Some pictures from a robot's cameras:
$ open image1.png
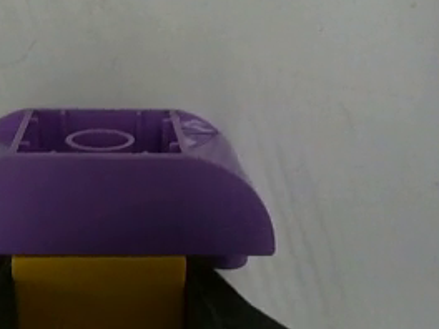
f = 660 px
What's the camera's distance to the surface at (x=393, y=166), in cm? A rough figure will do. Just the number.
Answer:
15
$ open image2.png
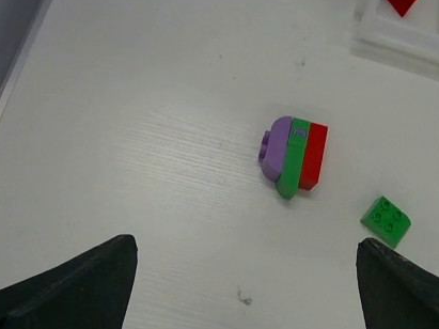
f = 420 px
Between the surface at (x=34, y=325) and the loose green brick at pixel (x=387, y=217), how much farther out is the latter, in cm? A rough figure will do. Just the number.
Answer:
33
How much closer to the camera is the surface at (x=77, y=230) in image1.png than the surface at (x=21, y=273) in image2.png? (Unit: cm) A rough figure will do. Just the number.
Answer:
29
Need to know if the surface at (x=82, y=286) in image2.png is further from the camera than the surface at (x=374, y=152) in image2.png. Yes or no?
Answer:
no
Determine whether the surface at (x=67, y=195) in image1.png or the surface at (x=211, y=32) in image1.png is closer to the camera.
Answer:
surface at (x=67, y=195) in image1.png
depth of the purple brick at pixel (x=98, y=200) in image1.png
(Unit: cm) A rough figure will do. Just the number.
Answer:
11
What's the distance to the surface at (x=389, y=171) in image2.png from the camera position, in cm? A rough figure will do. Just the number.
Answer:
45
